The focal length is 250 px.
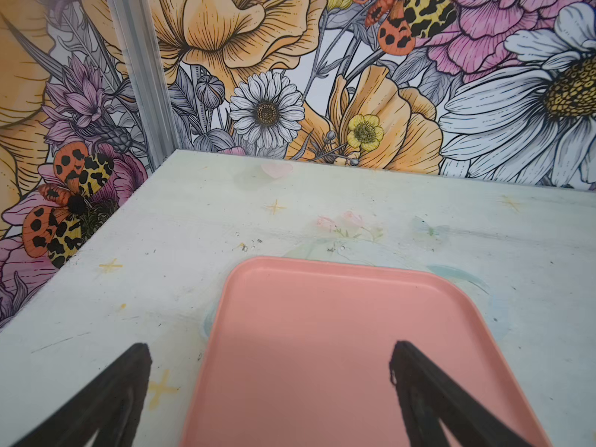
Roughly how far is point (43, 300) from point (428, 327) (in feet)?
1.159

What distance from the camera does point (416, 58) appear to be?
369 mm

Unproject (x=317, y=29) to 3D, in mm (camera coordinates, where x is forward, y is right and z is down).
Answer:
(350, 26, -256)

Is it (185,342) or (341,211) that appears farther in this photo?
(341,211)

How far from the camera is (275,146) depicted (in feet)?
1.504

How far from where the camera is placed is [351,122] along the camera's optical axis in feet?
1.404

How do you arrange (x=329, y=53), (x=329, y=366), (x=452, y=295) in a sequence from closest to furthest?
(x=329, y=366)
(x=452, y=295)
(x=329, y=53)

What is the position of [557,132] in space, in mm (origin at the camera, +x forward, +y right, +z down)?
(421, 392, -130)

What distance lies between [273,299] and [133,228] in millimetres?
195

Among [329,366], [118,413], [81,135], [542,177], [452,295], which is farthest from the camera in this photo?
[542,177]

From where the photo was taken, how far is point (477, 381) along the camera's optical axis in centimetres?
20.5

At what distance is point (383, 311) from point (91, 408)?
0.228 meters

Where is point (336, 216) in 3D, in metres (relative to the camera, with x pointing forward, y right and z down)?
(0.340, 0.049, -0.009)

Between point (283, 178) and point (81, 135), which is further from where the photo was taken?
point (283, 178)

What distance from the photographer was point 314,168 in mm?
421

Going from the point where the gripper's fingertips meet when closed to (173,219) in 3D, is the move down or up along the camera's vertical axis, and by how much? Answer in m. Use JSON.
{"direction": "up", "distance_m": 0.053}

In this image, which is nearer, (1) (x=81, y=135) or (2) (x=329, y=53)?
(1) (x=81, y=135)

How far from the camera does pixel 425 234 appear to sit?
33.0 cm

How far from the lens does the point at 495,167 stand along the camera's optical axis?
461 millimetres

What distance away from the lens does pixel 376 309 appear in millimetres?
244

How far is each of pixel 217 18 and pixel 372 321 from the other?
1.367 ft

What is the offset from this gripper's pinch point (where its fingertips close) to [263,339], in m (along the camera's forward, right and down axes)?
(0.115, -0.020, 0.043)

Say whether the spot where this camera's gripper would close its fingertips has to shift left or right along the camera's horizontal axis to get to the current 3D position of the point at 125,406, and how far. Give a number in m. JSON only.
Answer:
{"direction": "left", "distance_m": 0.045}

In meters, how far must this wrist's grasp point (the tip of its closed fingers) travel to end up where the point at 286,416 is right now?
0.111

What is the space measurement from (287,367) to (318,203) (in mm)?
209

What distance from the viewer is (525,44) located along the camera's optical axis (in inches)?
13.98

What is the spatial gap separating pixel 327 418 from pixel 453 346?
0.394 feet
